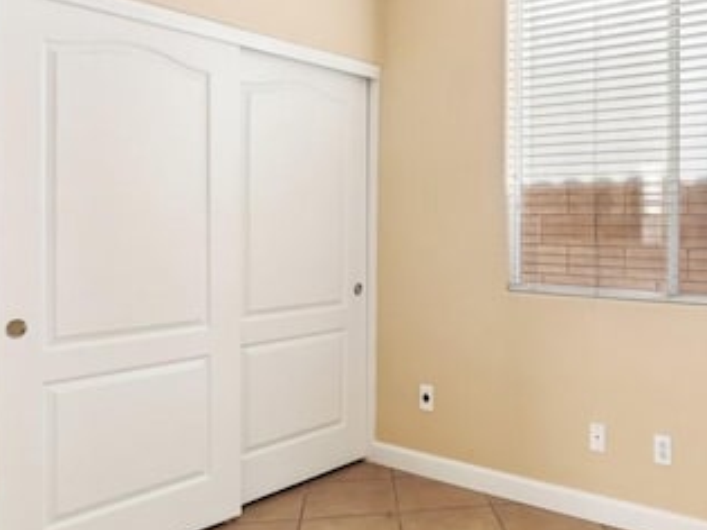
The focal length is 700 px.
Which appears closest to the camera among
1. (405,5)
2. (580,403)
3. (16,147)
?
(16,147)

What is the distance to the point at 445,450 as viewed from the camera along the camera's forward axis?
3.59 m

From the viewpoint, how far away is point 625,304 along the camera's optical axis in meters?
2.88

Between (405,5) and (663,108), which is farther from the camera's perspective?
(405,5)

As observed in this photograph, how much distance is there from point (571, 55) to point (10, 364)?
2.49m

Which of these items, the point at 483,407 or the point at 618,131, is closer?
the point at 618,131

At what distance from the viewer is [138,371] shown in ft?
9.64

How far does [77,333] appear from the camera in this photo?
9.07 feet

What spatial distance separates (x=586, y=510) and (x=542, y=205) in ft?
4.51

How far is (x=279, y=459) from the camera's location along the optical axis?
354 cm

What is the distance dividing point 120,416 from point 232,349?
1.77ft

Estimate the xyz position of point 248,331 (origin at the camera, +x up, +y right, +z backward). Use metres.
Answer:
(-0.30, -0.46, -3.37)

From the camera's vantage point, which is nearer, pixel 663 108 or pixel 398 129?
pixel 663 108

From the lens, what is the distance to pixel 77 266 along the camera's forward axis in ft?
9.00

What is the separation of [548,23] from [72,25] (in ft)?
6.37

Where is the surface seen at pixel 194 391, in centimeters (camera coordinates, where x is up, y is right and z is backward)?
(-52, -64, -312)

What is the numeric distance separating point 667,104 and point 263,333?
2090 mm

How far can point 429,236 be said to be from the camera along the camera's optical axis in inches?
142

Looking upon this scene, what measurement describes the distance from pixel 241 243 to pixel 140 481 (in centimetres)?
104

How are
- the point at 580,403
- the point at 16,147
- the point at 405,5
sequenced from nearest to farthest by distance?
the point at 16,147 → the point at 580,403 → the point at 405,5

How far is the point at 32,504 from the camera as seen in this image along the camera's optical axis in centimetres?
267

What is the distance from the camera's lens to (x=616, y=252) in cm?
294

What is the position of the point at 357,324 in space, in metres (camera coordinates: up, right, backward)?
(-0.31, 0.05, -3.86)
